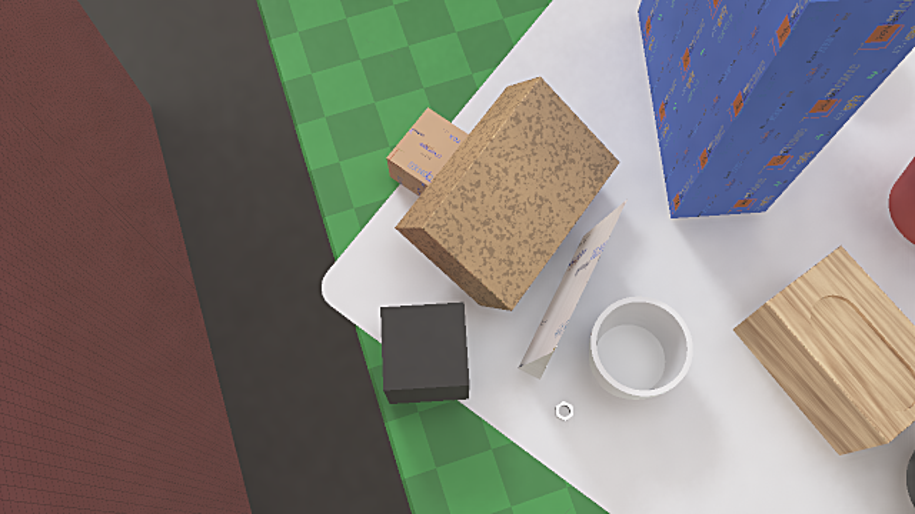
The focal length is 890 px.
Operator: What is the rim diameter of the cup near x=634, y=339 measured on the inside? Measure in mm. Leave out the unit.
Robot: 51
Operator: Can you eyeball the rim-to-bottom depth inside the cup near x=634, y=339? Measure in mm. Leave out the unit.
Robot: 37
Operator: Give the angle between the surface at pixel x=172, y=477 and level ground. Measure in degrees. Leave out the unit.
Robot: 90
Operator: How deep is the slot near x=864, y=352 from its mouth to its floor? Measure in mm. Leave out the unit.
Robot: 4
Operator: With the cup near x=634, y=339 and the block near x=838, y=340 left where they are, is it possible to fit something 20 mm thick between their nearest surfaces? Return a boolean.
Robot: true
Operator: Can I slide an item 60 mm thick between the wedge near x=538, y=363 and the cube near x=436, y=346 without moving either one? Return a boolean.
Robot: false
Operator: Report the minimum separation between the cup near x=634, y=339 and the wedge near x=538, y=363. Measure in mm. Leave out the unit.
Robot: 14
